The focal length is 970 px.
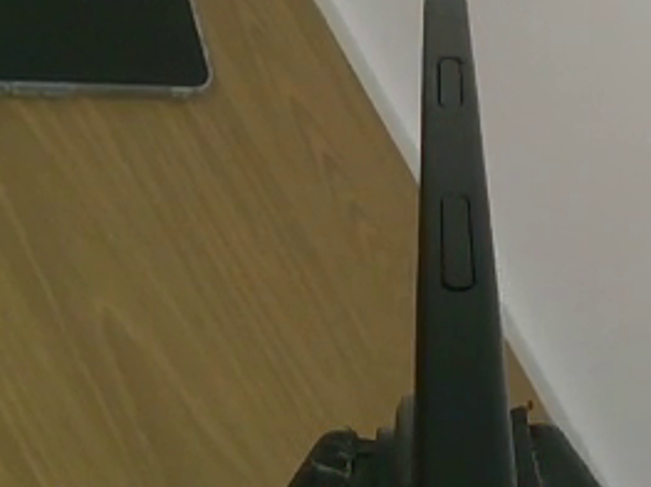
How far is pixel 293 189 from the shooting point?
1.685 ft

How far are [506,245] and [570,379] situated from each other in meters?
0.096

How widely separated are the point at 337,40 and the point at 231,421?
0.250m

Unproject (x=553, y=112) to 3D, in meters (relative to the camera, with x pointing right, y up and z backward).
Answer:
(0.131, 0.076, -0.545)

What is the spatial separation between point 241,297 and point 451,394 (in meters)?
0.387

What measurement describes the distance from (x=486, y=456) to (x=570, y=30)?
0.473m

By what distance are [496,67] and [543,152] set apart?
5.7 centimetres

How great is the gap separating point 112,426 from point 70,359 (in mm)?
32

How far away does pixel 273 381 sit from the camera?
1.532 ft

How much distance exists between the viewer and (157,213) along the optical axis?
1.488 ft

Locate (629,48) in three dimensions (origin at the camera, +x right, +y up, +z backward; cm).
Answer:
(16.4, 10.5, -50.2)

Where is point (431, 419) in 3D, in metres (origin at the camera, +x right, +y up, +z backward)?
(0.009, -0.015, -0.085)

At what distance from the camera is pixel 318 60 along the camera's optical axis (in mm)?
559

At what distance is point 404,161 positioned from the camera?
581mm

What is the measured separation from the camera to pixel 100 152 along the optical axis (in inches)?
17.48

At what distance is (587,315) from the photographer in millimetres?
589

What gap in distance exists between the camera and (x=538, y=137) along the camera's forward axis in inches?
21.95

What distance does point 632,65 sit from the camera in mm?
505
